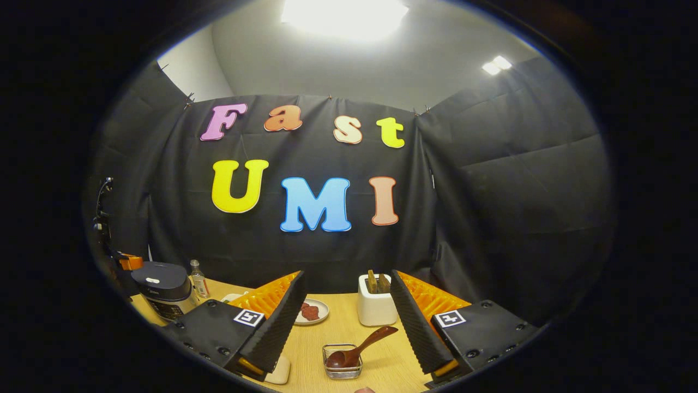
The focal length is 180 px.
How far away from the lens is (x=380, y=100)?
1938 mm

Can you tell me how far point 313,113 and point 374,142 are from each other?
464mm

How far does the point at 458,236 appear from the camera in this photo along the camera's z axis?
786 millimetres

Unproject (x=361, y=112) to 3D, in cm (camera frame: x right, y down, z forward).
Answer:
(7.7, -71.7, 110.5)

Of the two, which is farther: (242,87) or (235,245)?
(242,87)

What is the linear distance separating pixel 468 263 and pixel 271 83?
10.683 ft

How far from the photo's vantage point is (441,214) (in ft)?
3.03

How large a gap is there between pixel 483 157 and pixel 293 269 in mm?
1155

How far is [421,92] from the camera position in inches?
72.13

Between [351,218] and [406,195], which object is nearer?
[351,218]

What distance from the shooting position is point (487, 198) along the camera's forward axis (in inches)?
24.62

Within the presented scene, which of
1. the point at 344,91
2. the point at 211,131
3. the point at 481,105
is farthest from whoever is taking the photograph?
the point at 344,91

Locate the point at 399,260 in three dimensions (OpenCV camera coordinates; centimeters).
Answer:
(29.6, 41.2, 96.8)

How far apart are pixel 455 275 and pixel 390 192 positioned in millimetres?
669

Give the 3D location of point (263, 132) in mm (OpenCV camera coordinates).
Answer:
(-527, -458, 879)

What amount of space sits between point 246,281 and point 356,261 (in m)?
0.63

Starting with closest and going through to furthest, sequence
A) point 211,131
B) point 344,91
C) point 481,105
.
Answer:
point 481,105, point 211,131, point 344,91

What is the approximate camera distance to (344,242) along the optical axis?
893 mm

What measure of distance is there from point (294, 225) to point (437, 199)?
841 millimetres

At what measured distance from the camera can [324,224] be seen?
2.882 feet

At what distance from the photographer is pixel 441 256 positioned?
85.7cm

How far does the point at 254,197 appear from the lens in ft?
2.60

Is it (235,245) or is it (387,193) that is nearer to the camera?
(235,245)
